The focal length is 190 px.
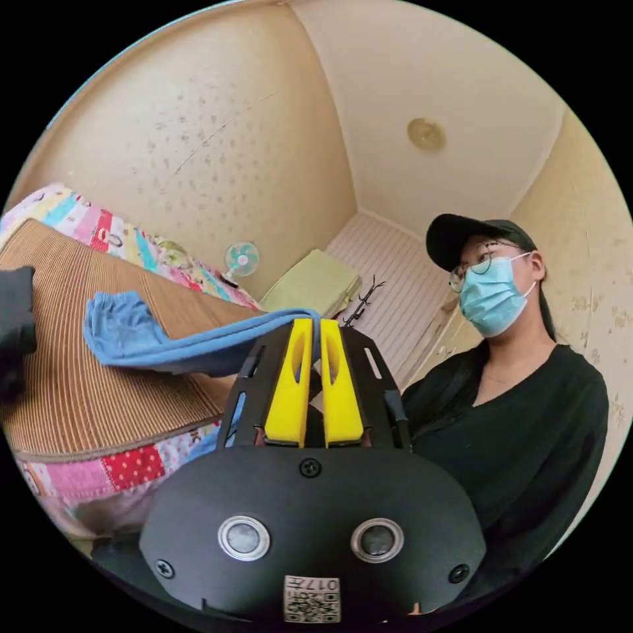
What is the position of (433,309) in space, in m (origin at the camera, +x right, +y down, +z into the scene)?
(1.612, -0.198, 2.349)

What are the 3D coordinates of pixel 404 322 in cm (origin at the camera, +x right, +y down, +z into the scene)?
(119.0, -1.2, 245.7)

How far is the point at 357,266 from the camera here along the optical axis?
2700mm

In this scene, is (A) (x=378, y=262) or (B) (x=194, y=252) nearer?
(B) (x=194, y=252)

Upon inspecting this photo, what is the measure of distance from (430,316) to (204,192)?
9.651 feet

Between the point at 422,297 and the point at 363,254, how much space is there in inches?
43.17

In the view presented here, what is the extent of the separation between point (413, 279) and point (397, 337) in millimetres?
878

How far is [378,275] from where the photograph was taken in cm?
261.0

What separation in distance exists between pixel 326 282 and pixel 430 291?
150.7cm

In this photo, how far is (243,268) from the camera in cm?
159.3

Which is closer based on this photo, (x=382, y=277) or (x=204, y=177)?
(x=204, y=177)

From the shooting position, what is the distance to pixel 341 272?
2.467 meters

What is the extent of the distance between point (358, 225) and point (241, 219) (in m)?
1.956

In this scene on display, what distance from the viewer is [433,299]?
2.359 m

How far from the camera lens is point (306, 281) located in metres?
2.494

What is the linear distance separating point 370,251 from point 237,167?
2.133 m

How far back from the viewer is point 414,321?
7.936 ft

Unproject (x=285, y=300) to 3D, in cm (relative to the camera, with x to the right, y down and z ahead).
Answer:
(-45.3, -31.2, 246.2)

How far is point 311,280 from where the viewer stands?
248.9 centimetres

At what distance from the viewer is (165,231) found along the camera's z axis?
1.028 meters

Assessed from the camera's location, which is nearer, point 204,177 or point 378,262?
point 204,177
